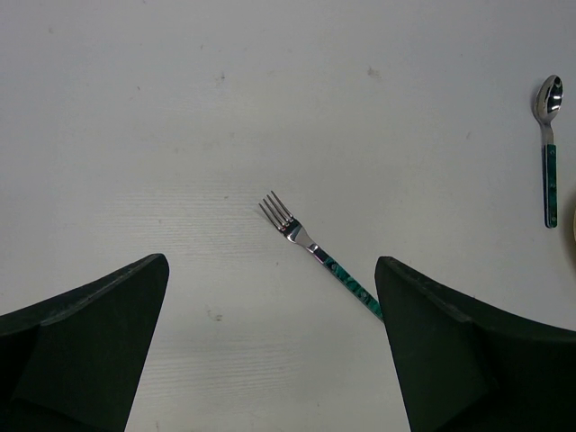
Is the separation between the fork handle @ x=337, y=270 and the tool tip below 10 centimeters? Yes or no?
no
